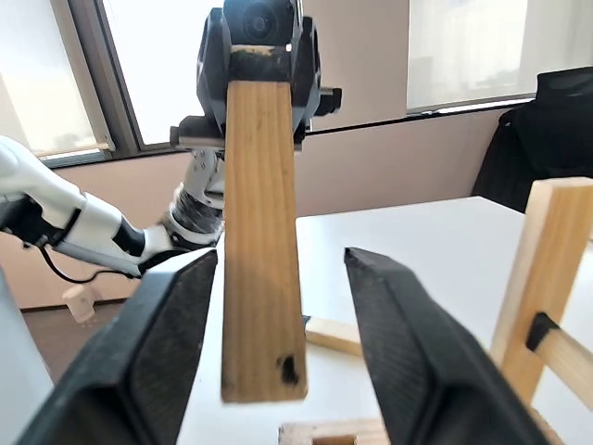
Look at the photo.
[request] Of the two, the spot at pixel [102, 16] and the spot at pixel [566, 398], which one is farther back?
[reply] The spot at pixel [102, 16]
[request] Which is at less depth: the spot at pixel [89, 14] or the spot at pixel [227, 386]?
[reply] The spot at pixel [227, 386]
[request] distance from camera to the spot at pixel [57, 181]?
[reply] 31 cm
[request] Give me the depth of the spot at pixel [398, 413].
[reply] 6 cm
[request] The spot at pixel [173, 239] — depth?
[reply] 37 cm
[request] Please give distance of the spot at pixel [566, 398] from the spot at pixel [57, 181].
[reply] 58 cm
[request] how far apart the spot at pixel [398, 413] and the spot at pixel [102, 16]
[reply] 183 cm
